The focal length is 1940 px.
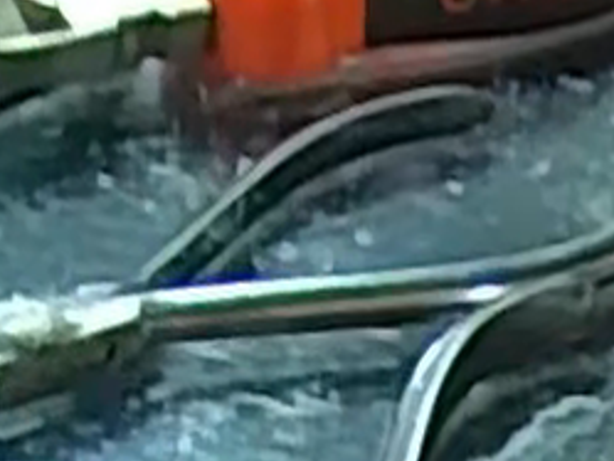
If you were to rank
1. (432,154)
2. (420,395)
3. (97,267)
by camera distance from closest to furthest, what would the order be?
(420,395) → (97,267) → (432,154)

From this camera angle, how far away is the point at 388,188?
30.3 cm

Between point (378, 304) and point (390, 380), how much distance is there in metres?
0.011

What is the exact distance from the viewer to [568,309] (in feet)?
0.864

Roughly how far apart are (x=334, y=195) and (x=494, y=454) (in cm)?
6.9

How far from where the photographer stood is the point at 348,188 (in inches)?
11.93

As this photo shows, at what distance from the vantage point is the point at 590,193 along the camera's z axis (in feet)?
1.003

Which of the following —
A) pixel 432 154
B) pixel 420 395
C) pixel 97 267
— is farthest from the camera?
pixel 432 154

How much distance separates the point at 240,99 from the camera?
32.5cm

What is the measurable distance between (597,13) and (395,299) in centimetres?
11.6

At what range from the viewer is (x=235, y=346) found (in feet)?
0.842

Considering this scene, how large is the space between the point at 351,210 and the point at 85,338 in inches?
2.59

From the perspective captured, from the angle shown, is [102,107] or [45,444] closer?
[45,444]

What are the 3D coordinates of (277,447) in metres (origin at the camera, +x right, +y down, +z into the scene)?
(-0.004, 0.027, 0.244)

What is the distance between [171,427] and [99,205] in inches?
2.31

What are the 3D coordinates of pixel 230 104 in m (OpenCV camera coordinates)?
(-0.013, -0.021, 0.325)

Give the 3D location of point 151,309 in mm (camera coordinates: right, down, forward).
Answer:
(-20, 10, 252)

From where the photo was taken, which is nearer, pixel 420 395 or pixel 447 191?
pixel 420 395

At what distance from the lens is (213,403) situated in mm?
249

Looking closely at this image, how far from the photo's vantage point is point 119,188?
0.298m

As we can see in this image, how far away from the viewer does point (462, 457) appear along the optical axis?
0.790ft
